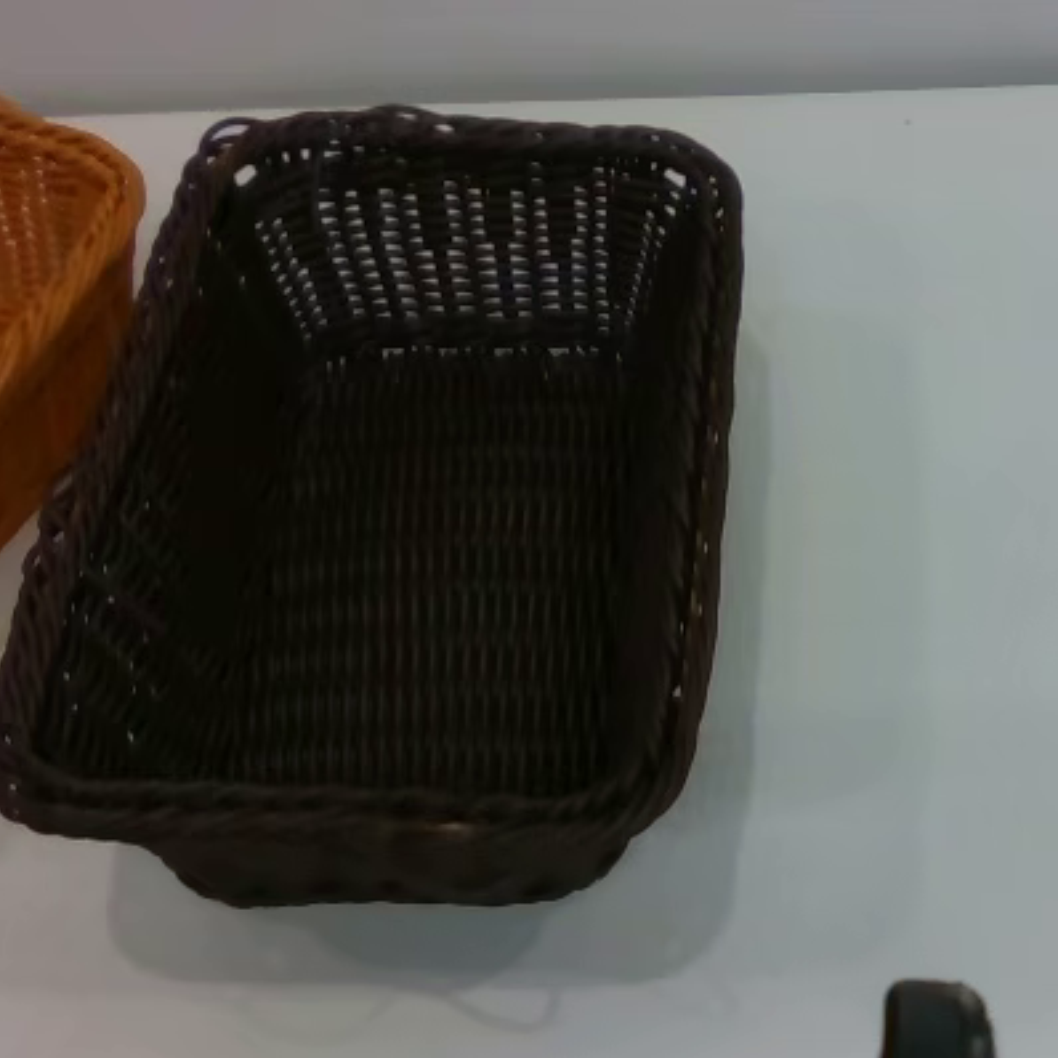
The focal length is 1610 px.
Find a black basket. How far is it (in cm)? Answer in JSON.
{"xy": [373, 509], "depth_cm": 63.1}
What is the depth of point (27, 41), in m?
0.78
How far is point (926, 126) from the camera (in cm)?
73.0
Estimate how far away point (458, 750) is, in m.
0.57
